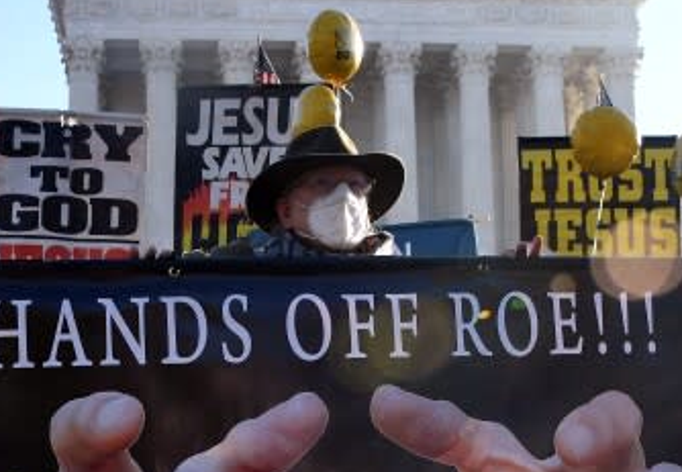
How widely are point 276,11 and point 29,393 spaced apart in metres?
43.4

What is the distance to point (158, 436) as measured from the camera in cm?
278

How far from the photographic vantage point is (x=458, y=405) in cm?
296

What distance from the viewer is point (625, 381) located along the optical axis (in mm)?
3087

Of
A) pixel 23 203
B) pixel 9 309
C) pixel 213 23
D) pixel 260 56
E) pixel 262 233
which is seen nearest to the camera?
pixel 9 309

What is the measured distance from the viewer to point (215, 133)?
9379mm

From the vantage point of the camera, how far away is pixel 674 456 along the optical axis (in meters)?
3.08

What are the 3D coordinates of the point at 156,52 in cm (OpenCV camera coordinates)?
(-589, -582, 4456)

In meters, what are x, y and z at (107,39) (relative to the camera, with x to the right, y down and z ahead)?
(-7.46, -6.22, 44.62)

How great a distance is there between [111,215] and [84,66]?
120 feet

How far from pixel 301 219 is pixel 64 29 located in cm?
4283

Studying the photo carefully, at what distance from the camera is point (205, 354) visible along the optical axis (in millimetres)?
2838

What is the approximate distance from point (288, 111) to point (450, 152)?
39.5 metres

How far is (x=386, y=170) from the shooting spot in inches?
166

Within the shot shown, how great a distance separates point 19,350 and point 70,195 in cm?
600

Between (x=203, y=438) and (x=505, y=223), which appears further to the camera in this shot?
(x=505, y=223)

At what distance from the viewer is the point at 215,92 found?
9.36 m

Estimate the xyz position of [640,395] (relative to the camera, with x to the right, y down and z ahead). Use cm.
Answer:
(67, 36, 309)

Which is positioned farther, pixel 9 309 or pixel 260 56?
pixel 260 56

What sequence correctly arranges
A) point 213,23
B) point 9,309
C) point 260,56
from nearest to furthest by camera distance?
point 9,309
point 260,56
point 213,23

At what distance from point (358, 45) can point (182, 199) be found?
11.7 ft

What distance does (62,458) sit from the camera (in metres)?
2.73

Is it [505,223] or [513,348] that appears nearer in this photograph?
[513,348]
